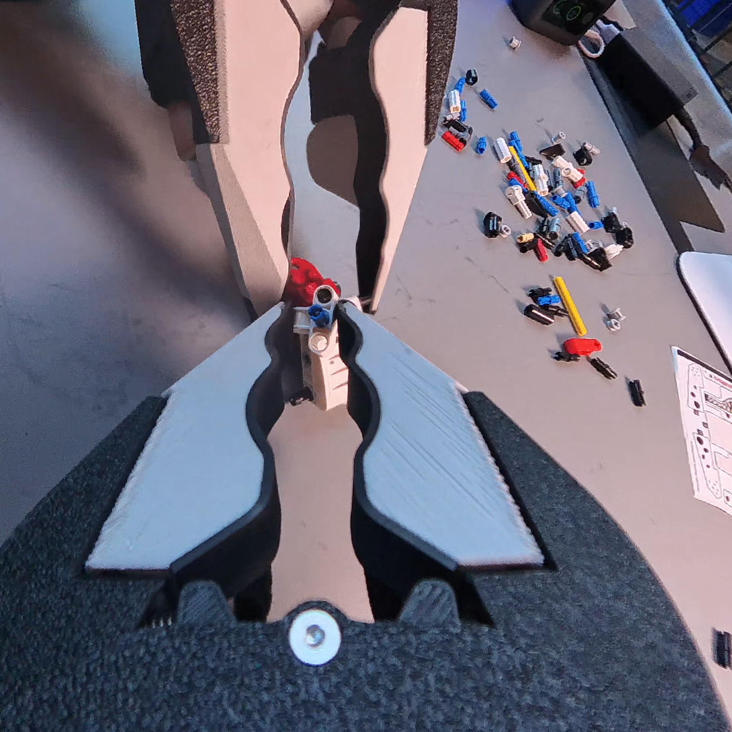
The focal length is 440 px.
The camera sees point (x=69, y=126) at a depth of 0.165 m.
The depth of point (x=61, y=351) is 0.137 m.
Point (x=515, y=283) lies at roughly 0.274 m from the camera.
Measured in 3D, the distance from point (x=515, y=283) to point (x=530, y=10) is 0.318 m.
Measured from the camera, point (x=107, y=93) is 0.179 m away.
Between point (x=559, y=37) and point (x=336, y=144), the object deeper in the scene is point (x=559, y=37).
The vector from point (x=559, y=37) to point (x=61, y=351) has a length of 0.528 m.
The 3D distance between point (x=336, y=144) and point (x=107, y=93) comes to 0.106 m.
